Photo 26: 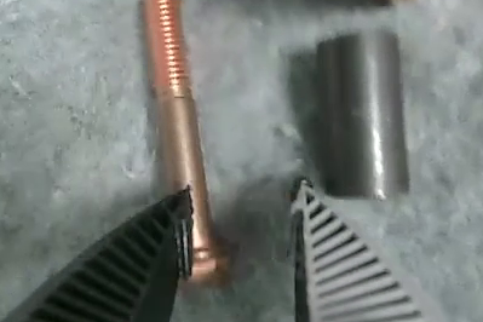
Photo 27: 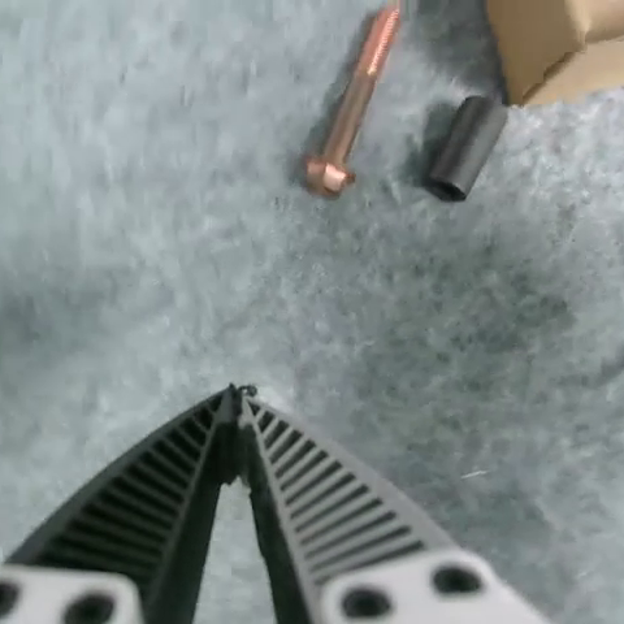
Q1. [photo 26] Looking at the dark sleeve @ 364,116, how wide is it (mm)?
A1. 22 millimeters

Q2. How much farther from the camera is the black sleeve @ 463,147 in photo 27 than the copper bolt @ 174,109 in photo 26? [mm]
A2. 69 millimeters

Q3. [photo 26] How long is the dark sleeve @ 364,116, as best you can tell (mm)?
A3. 35 millimeters

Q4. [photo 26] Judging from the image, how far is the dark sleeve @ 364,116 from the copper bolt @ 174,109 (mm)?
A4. 46 millimeters

